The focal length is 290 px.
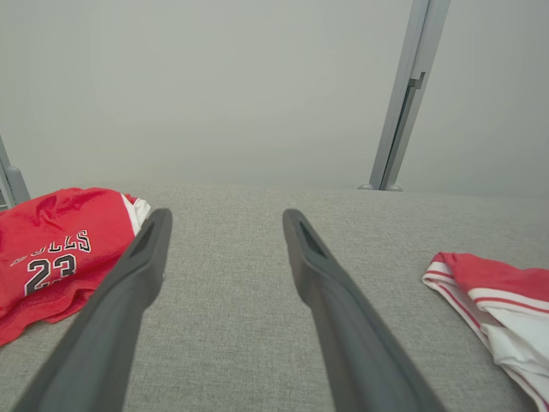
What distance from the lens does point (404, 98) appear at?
2.168 ft

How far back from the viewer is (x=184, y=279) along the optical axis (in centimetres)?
25.0

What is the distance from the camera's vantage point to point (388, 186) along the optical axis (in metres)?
0.765

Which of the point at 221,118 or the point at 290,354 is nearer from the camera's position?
the point at 290,354

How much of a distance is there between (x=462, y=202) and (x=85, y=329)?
0.483 metres

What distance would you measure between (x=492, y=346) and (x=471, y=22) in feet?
2.062

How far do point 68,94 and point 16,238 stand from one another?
1.772 ft

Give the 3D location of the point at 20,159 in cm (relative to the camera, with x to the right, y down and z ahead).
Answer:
(-70.0, -12.7, 70.2)

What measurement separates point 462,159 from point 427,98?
0.181 meters

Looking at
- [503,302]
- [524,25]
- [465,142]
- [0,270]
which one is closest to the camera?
[0,270]

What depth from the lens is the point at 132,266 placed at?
0.075 m

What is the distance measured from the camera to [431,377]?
7.78 inches

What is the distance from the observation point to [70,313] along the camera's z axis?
20.8cm

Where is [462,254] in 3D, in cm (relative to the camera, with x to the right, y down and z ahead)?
(16.0, 4.1, 26.8)

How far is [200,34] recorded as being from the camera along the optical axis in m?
0.573

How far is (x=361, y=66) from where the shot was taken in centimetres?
61.8

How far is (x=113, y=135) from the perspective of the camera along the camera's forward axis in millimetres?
676

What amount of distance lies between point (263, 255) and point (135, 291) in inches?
8.54

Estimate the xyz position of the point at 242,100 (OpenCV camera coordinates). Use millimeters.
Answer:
(-72, -239, 644)

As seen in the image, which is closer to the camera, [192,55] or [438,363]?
[438,363]

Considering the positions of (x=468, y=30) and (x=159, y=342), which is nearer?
(x=159, y=342)

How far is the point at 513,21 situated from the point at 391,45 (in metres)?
0.230

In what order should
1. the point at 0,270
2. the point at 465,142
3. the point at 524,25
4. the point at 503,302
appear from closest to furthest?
the point at 0,270, the point at 503,302, the point at 524,25, the point at 465,142
